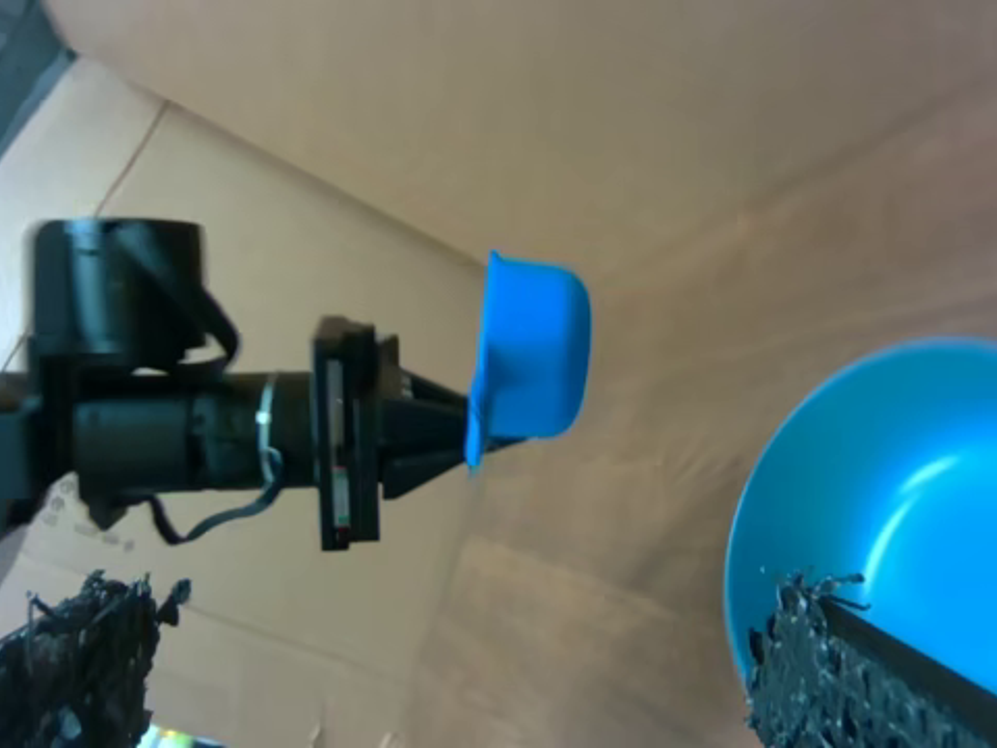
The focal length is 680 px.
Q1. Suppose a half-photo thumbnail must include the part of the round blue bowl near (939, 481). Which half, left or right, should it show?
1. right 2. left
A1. 1

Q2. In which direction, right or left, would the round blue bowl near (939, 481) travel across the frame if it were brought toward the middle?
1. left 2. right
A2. 1

